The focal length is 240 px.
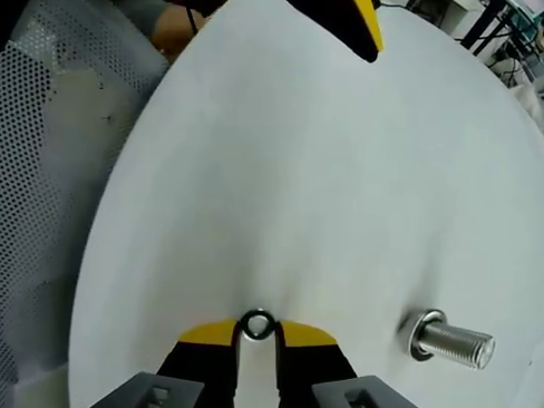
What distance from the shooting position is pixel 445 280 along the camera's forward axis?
13.5cm

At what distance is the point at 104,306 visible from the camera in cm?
11.1

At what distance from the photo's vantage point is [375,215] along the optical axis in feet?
0.462

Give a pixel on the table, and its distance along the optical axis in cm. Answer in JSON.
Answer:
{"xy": [330, 170], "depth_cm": 14.5}

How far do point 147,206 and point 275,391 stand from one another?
0.453 ft

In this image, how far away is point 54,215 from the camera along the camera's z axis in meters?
0.111

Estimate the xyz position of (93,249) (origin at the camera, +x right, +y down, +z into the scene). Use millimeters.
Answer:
(-116, 28, 120)

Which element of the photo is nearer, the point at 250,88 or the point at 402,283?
the point at 402,283

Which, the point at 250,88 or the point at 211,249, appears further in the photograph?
the point at 250,88

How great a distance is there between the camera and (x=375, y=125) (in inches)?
6.25

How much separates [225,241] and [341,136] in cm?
10.2

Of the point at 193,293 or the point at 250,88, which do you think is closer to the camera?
the point at 193,293

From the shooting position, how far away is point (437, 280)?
0.442 ft

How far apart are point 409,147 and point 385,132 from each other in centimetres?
2.4

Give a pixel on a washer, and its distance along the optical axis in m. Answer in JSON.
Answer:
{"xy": [259, 324], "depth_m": 0.118}

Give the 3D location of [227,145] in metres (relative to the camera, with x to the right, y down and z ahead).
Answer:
(-0.027, -0.037, 0.144)

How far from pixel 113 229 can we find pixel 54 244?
5.7 centimetres

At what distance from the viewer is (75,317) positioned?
0.106 m

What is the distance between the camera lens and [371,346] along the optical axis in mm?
120
